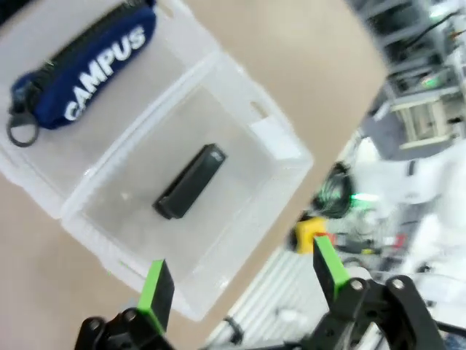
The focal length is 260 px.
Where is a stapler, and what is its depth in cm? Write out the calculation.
Location: (190, 183)
Edges: (162, 216), (220, 149)
Apparent span = √((220 - 162)² + (216 - 149)²) = 89 px
Real span ≈ 12.7 cm
Distance = focal length · real span / apparent span = 260 · 12.7 / 89 = 37.1 cm
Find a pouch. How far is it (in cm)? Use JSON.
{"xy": [84, 69], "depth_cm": 25.4}
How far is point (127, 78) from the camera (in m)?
0.352
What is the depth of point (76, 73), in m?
0.247
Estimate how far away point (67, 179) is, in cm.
30.6
